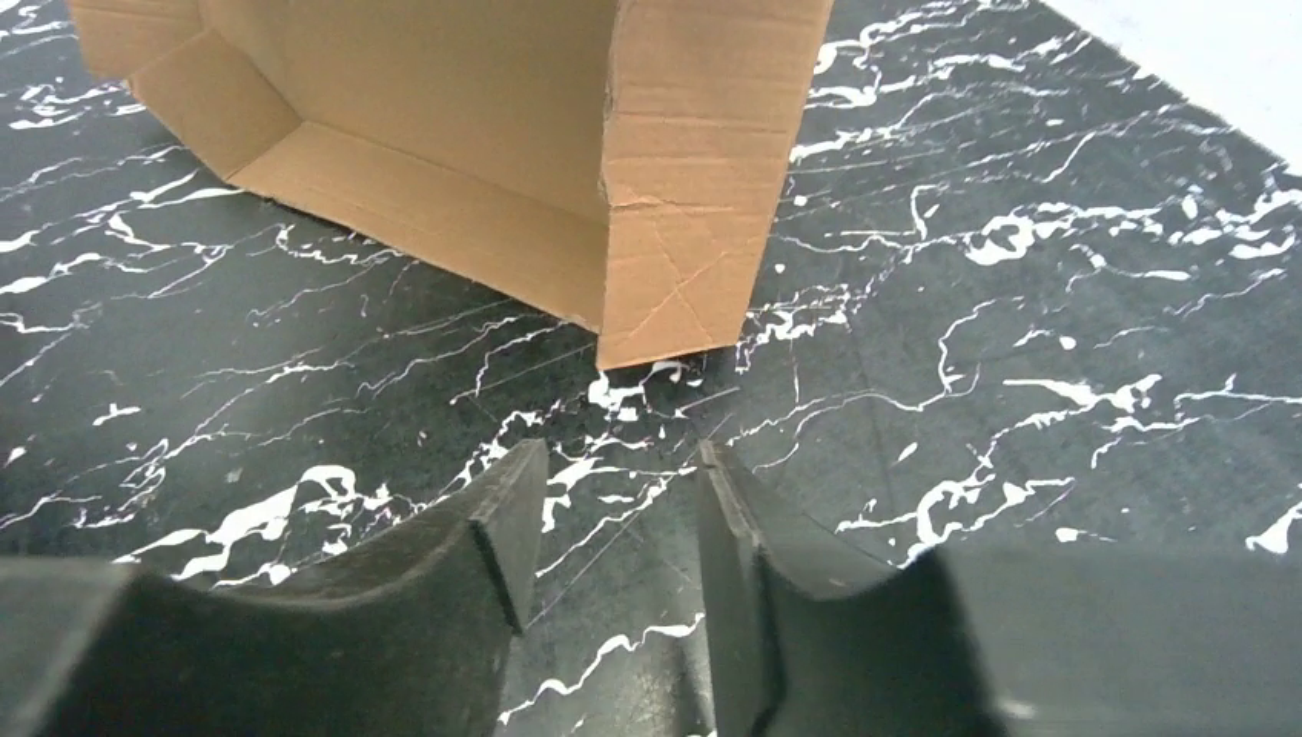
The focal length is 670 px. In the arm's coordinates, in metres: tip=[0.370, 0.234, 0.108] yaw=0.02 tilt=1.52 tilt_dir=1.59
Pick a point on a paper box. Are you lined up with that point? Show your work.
Paper box: at (544, 138)
Spot straight below the gripper: (624, 592)
Gap right in the image ≈ -0.037 m
Gap up in the image ≈ 0.194 m
Image right, in the arm's axes = (cos(yaw), sin(yaw)) = (cos(0.02), sin(0.02)) = (1.000, 0.020)
Image up, in the arm's axes = (-sin(yaw), cos(yaw)) = (-0.020, 1.000)
Move = gap right × image right + gap up × image up = -0.037 × (1.000, 0.020) + 0.194 × (-0.020, 1.000) = (-0.041, 0.193) m
New position = tip + move = (0.370, 0.234) + (-0.041, 0.193) = (0.329, 0.427) m
Length of the move = √((-0.041)² + 0.193²) = 0.197 m
Lined up (within 0.02 m)? 0.197 ≥ 0.02, so no
